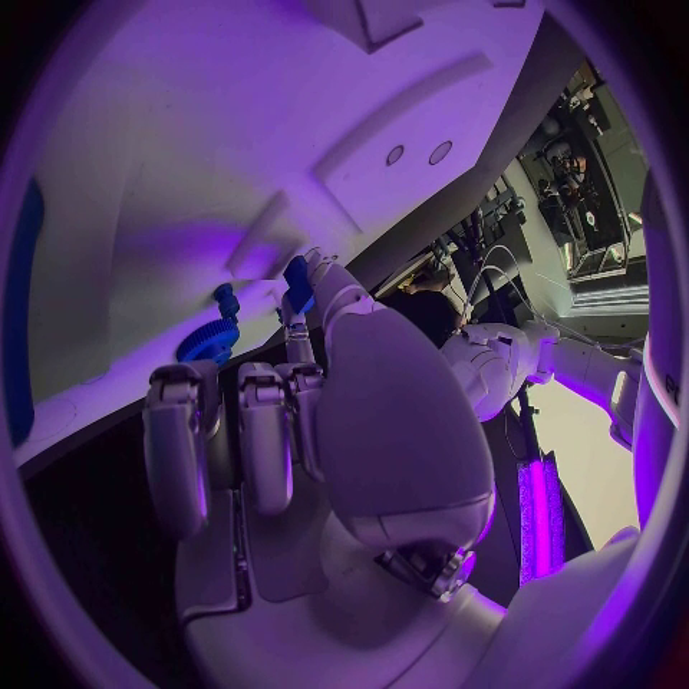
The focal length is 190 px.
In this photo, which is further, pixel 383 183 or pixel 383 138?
pixel 383 183

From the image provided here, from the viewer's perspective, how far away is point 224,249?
0.278 feet

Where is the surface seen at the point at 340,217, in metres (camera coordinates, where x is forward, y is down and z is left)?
(0.127, -0.073, -0.001)

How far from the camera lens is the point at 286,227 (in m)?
0.10

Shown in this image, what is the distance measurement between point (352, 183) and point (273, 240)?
5.1 cm

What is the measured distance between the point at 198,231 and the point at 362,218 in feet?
0.37

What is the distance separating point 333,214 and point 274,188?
53mm

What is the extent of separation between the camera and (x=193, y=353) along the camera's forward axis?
0.13m

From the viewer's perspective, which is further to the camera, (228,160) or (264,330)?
(264,330)

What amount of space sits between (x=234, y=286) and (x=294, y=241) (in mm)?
50

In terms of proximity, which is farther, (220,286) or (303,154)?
(220,286)

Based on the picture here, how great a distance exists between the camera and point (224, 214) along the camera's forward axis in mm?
68

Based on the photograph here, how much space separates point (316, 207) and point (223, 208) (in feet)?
0.18

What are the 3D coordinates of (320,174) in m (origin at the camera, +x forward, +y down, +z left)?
(0.079, -0.066, 0.009)

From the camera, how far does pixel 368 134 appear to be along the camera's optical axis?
0.227ft

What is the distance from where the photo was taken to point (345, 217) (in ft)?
0.43

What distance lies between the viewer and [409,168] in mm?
106

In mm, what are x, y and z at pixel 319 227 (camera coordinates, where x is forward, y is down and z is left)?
(117, -61, 13)

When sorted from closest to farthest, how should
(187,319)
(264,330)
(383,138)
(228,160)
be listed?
(228,160) → (383,138) → (187,319) → (264,330)

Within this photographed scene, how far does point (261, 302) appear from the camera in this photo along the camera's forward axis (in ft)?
0.57

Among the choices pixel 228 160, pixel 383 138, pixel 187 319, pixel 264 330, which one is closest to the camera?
pixel 228 160

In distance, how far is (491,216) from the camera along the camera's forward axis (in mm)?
987

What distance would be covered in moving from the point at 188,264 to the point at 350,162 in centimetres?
8.8
